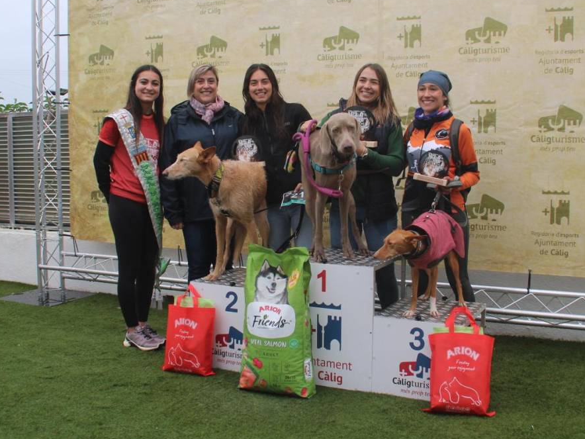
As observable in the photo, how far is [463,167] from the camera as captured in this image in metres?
3.73

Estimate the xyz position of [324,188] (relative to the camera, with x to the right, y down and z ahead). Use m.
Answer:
(0.18, -0.18, 3.40)

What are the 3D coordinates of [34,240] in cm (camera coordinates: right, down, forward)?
(-303, 25, 695)

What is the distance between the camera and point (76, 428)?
3011 mm

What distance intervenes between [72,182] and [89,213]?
0.36 metres

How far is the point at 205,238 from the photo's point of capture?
13.7 ft

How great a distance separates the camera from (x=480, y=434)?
9.59ft

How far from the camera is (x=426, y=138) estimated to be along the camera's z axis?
378cm

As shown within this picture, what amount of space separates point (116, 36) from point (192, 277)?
275 cm

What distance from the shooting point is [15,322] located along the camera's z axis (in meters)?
5.18

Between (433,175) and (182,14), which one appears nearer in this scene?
(433,175)

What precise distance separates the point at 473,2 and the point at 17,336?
172 inches

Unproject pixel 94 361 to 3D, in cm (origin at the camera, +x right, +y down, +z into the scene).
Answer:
(-136, 98, 409)

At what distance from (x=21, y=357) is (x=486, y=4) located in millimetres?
4206

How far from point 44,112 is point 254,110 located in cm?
320

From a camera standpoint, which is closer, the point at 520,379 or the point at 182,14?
the point at 520,379

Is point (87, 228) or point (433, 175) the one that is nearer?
point (433, 175)

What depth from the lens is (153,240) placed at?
420 centimetres

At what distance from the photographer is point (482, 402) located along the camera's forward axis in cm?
307

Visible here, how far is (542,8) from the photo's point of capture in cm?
421

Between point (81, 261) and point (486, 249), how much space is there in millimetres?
4231

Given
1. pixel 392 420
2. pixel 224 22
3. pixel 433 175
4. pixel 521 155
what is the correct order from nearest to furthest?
pixel 392 420 < pixel 433 175 < pixel 521 155 < pixel 224 22

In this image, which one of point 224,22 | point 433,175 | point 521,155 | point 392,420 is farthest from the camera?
point 224,22
